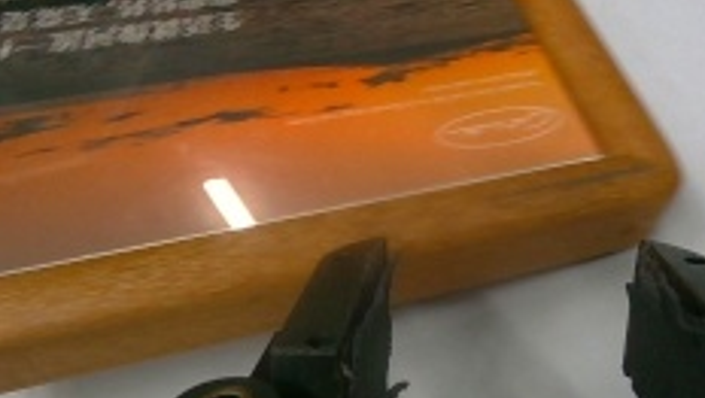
Prompt: Compute the depth of the spot at 515,50 in camera coordinates. Use a full sentence.
Response: The spot at 515,50 sits 0.160 meters from the camera.

Prompt: Find the depth of the spot at 597,247. Use a full sentence.
Response: From where the picture was taken, the spot at 597,247 is about 0.142 meters away.

Prompt: The spot at 183,7 vs the spot at 241,220: how much deeper into the scene is the first? Use a full sentence.
Response: The distance from the camera to the spot at 183,7 minus the distance to the spot at 241,220 comes out to 0.037 meters.

Prompt: the depth at the spot at 147,281? Use a full sentence.
Response: In camera coordinates, the spot at 147,281 has a depth of 0.122 meters.

Prompt: Which is farther out, the spot at 375,238 or the spot at 572,83? Use a full sentence.
Response: Of the spot at 375,238 and the spot at 572,83, the one farther from the camera is the spot at 572,83.

Prompt: How distant is the spot at 183,7 from the spot at 147,281? Use a full sentence.
Response: The Euclidean distance from the spot at 147,281 to the spot at 183,7 measures 0.076 meters.

